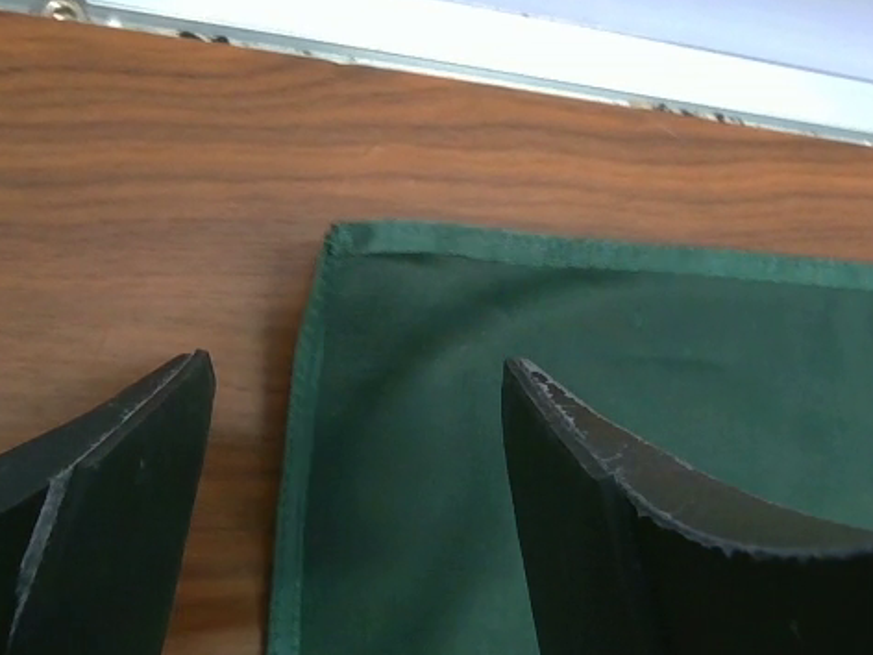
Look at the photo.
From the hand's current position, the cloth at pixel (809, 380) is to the right.
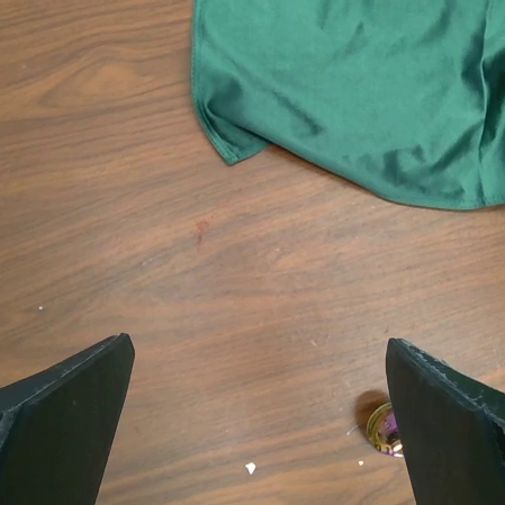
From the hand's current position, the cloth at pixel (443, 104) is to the right.
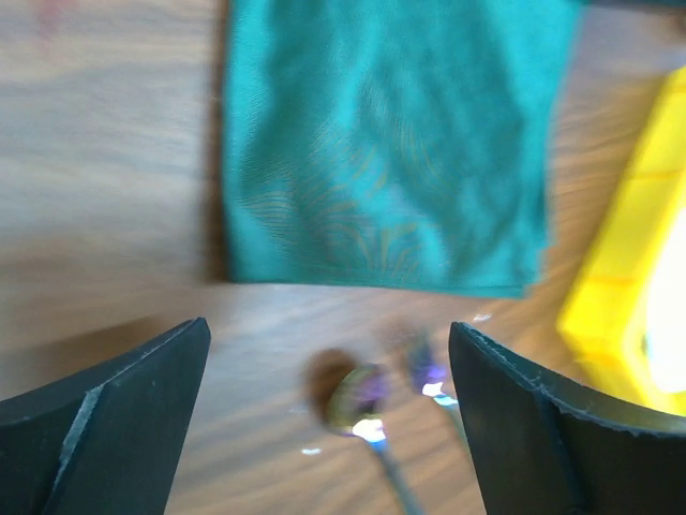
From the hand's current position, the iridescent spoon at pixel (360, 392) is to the right.
